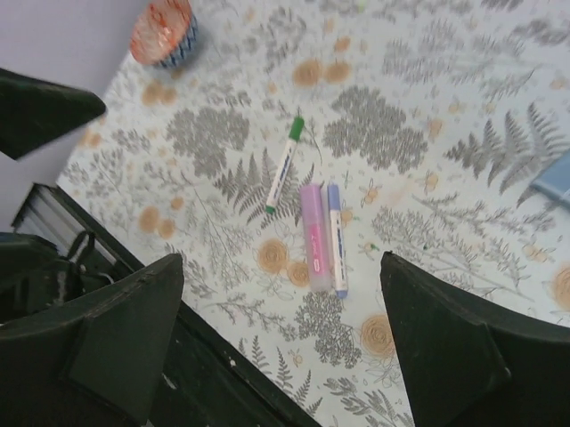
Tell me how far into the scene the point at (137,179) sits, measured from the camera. Estimated at 542 mm.
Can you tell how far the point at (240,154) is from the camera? Depth: 465 mm.
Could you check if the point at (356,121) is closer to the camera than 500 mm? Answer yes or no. Yes
